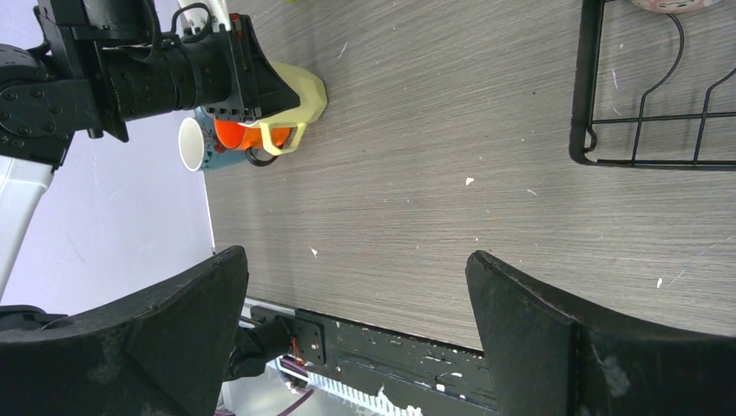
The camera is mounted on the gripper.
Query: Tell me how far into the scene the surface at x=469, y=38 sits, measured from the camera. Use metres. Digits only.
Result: 0.375
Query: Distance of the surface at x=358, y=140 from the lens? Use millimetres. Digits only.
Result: 492
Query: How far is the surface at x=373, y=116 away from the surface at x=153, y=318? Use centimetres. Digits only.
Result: 41.7
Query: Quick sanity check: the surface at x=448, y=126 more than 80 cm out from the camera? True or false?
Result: False
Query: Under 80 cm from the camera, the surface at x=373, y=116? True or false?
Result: True
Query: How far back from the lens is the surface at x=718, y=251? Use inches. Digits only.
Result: 10.9
